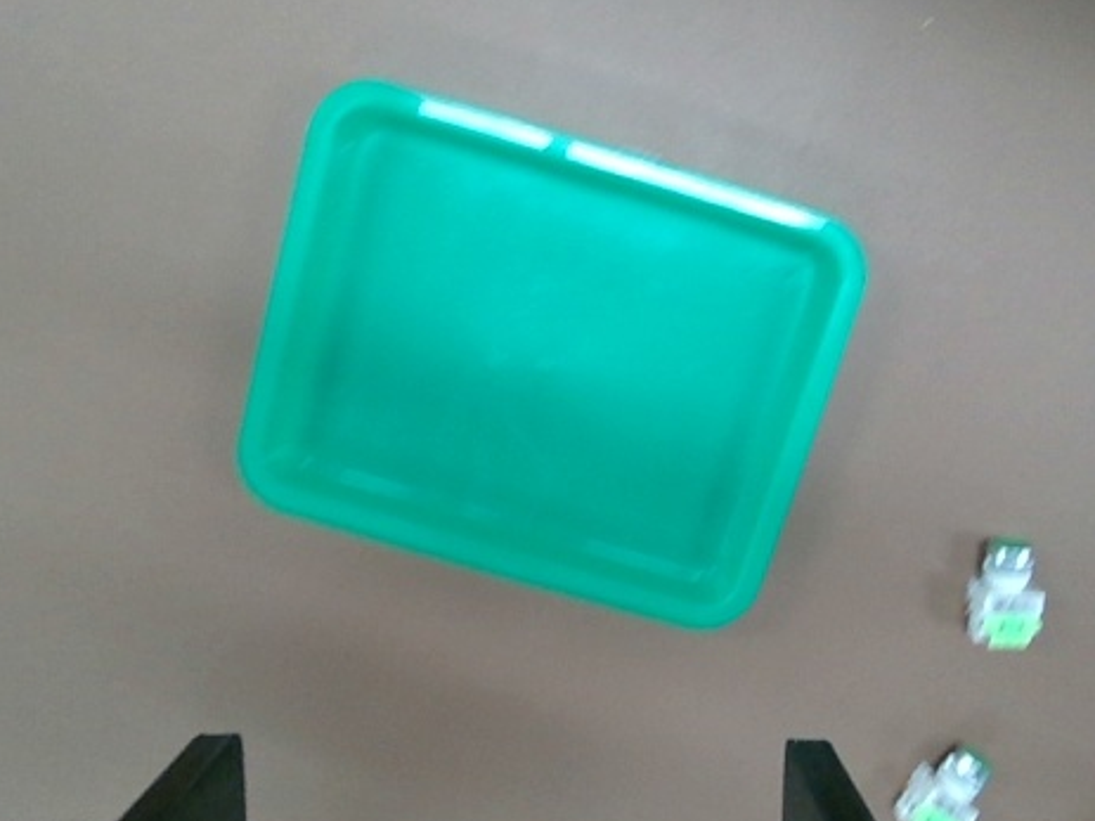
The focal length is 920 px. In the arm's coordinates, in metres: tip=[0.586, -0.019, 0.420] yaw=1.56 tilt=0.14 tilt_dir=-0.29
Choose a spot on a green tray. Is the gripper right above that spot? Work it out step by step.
Green tray: pixel (549, 356)
Where the gripper would land: (584, 360)
Offset right in the image ≈ -0.022 m
Offset up in the image ≈ 0.003 m
Image right, in the arm's axes = (cos(yaw), sin(yaw)) = (cos(1.56), sin(1.56)) = (0.011, 1.000)
Image up, in the arm's axes = (-sin(yaw), cos(yaw)) = (-1.000, 0.011)
Move = offset right × image right + offset up × image up = -0.022 × (0.011, 1.000) + 0.003 × (-1.000, 0.011) = (-0.003, -0.022) m
New position = tip + move = (0.586, -0.019) + (-0.003, -0.022) = (0.583, -0.041) m
Distance to move = √((-0.003)² + (-0.022)²) = 0.022 m
Lined up (within 0.02 m)? 0.022 ≥ 0.02, so no
